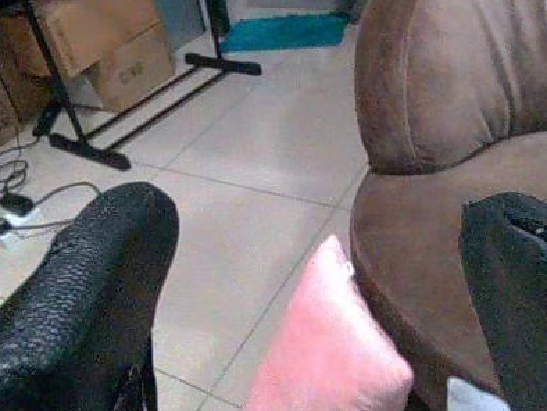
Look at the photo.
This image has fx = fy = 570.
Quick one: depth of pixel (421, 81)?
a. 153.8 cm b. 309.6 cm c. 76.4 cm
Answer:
c. 76.4 cm
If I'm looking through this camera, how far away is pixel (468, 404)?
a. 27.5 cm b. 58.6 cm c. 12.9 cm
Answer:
b. 58.6 cm
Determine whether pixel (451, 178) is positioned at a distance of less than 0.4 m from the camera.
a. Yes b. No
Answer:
b. No
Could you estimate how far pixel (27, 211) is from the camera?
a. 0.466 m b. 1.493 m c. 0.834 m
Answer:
b. 1.493 m
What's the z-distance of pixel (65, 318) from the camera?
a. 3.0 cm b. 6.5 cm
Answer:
b. 6.5 cm
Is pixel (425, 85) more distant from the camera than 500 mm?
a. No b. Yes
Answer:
b. Yes
